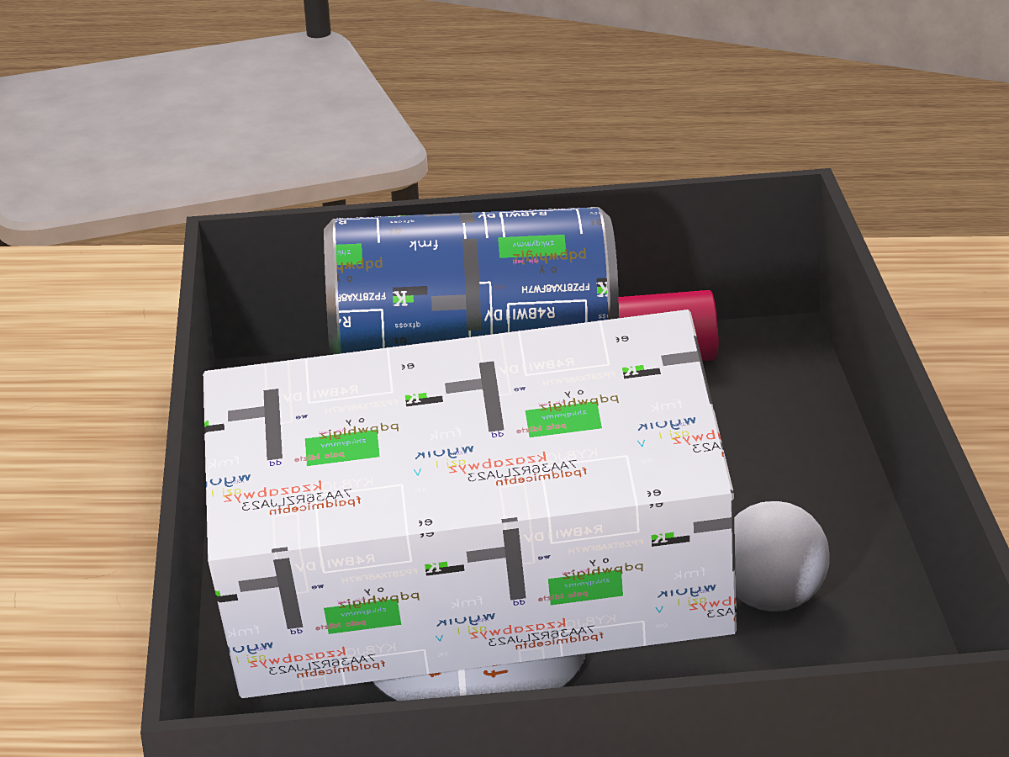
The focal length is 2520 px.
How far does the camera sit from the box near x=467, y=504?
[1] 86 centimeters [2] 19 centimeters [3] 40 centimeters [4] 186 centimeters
1
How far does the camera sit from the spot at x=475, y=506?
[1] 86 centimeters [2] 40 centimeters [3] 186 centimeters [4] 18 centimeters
1
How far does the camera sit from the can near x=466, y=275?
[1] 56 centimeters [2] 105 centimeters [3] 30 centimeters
2
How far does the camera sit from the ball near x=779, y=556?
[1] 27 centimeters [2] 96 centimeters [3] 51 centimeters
2
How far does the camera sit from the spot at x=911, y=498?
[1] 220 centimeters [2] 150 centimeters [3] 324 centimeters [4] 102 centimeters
4
